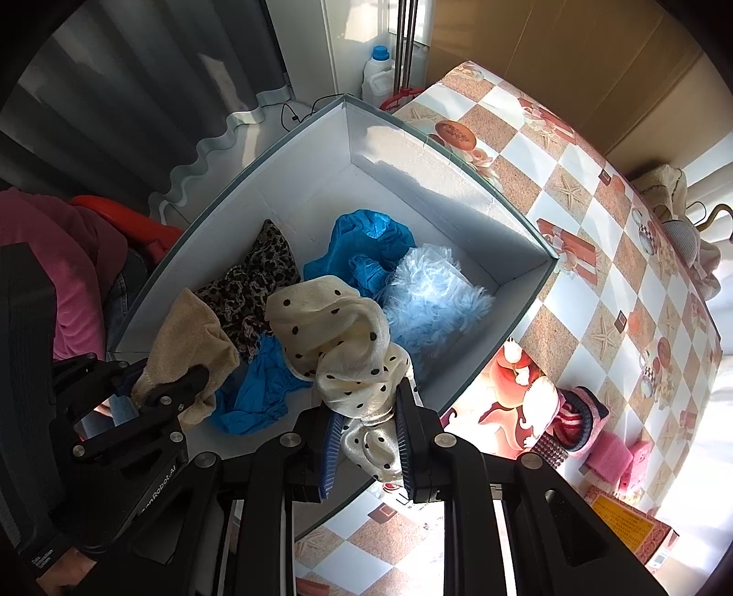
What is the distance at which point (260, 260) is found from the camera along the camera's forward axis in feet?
0.743

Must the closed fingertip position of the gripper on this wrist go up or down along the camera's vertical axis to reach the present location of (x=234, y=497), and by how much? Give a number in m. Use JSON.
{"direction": "down", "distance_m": 0.017}

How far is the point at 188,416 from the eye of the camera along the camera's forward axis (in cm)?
14.4

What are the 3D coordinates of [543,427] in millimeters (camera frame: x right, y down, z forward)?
(134, 88, 175)

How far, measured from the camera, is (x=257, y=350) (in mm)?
207

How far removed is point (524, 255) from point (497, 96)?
0.934 feet

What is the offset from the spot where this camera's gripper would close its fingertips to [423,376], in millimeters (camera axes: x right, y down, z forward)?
(40, 11, 77)

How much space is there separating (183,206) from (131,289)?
0.640m

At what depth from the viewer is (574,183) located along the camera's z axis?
0.872 feet

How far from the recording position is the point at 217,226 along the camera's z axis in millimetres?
185

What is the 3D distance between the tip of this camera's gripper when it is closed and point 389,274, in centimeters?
10.0

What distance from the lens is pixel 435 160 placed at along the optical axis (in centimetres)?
18.1

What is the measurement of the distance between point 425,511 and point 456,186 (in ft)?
0.964

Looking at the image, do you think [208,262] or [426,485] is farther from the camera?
[208,262]

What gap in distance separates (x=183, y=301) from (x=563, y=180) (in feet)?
1.352

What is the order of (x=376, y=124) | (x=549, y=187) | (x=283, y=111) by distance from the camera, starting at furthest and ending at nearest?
(x=283, y=111) > (x=549, y=187) > (x=376, y=124)

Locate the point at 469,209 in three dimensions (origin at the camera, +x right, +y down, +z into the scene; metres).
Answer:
(0.078, -0.080, 0.199)

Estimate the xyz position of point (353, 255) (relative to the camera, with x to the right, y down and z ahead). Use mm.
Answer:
(-11, -44, 211)

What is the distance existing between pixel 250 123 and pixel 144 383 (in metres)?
1.179

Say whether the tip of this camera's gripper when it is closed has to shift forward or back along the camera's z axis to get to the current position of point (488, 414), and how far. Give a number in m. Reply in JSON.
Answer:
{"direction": "forward", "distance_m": 0.047}

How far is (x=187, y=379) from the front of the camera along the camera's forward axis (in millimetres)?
143

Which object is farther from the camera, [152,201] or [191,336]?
[152,201]

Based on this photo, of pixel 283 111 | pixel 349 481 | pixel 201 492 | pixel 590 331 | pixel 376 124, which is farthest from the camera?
pixel 283 111

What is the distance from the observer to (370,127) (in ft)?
0.638

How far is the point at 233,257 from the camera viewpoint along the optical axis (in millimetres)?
233

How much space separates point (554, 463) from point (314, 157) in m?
0.342
